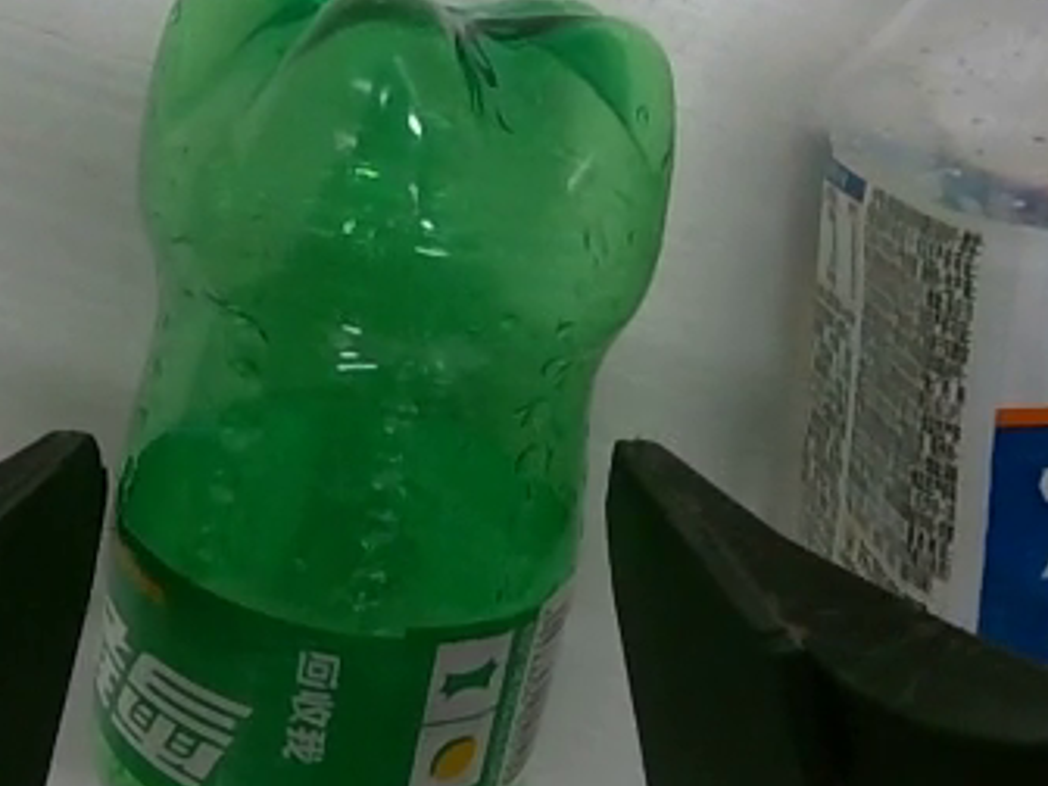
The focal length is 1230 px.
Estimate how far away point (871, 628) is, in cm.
8.7
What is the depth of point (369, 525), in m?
0.132
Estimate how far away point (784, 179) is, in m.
0.176
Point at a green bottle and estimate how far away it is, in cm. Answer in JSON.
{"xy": [403, 191], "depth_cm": 12.1}
